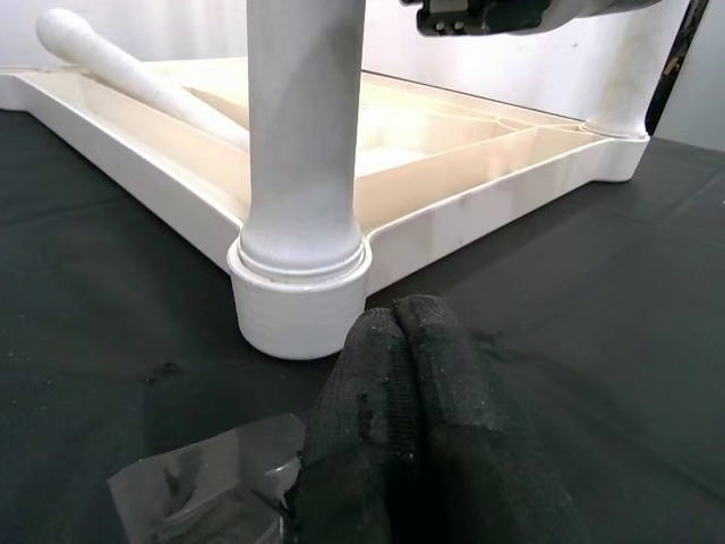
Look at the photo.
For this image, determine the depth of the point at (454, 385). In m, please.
0.065 m

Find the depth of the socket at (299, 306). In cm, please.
17.2 cm

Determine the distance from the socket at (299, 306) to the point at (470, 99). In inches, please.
14.8 in

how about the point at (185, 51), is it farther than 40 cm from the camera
yes

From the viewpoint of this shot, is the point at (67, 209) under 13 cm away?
no

